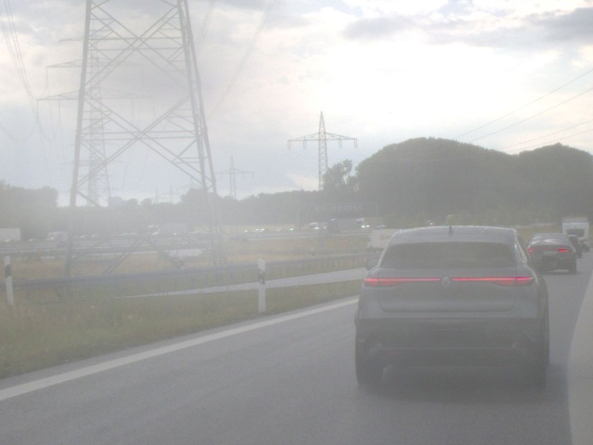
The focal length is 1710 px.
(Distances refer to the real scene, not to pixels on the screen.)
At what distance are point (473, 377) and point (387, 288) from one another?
1.05 m

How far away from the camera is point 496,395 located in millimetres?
14705

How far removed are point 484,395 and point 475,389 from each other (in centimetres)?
9

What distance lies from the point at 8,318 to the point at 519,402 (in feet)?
52.4

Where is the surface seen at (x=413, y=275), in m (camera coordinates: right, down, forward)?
(1.01, 0.45, 14.78)

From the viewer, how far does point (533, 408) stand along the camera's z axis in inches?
574

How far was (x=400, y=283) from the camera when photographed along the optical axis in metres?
14.8

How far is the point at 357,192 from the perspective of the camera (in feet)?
49.0

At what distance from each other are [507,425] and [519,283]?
3.96 ft

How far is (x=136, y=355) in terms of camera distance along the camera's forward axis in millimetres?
19956

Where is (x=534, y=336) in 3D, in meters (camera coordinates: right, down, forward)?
(2.03, 0.97, 14.62)

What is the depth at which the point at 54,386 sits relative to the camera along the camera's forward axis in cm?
1630

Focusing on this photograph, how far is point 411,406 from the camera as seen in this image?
48.4 feet

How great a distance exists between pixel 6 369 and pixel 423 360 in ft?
18.0

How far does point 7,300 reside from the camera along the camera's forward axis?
96.6 feet

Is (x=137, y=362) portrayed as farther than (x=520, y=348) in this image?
Yes

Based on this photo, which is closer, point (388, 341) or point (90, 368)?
point (388, 341)

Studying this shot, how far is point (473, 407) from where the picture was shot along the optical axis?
48.2ft

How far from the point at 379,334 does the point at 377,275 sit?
0.51 m

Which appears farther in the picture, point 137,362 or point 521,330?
point 137,362

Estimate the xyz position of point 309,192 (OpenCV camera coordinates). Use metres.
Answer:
(0.11, -0.26, 14.85)
